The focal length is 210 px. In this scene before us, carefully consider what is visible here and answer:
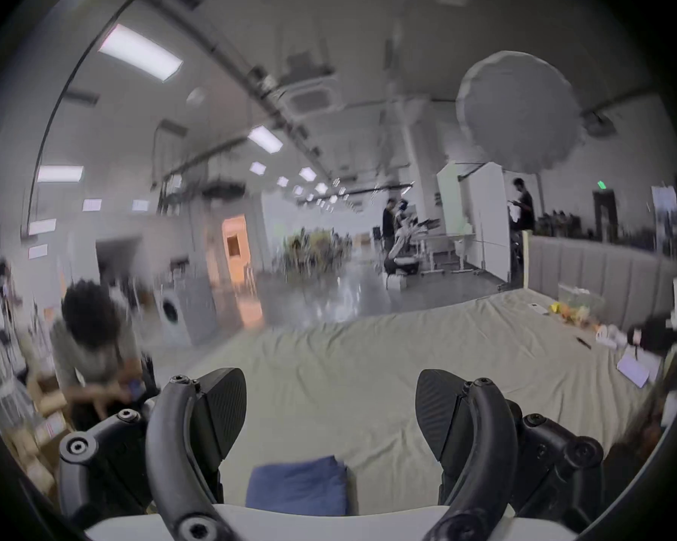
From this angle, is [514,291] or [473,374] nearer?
[473,374]

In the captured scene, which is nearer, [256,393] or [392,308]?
[256,393]

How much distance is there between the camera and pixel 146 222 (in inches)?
199.10

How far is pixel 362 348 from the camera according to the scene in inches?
36.22

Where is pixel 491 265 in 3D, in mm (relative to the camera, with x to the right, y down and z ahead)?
(2392, -94, 2833)

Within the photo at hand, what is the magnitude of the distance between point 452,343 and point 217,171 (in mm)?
7553

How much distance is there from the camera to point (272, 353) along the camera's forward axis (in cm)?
100.6

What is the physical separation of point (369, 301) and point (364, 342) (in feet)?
7.213

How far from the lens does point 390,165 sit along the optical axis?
6.738m

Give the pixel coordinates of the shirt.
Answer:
(298, 484)

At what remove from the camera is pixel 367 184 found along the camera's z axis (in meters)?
7.061

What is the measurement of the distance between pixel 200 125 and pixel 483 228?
6849mm

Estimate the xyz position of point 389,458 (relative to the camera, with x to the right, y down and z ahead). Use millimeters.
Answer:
(122, 433, 361)

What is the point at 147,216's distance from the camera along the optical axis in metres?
5.064

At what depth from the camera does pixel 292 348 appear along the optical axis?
1.020m

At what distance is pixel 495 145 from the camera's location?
1.001 m

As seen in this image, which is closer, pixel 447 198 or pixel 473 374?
pixel 473 374

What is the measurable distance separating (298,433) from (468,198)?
161.35 inches
